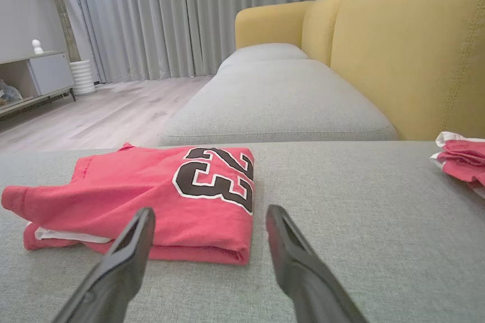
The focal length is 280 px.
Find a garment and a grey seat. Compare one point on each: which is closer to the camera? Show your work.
Garment: pixel (185, 181), depth: about 23.5 cm
Grey seat: pixel (454, 286), depth: about 18.2 cm
Comparison: 18.2 < 23.5
Closer to the camera: grey seat
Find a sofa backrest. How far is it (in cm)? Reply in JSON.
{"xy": [442, 38], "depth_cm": 47.2}
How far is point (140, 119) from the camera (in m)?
2.029
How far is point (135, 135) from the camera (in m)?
1.714
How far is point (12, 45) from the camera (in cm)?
249.0
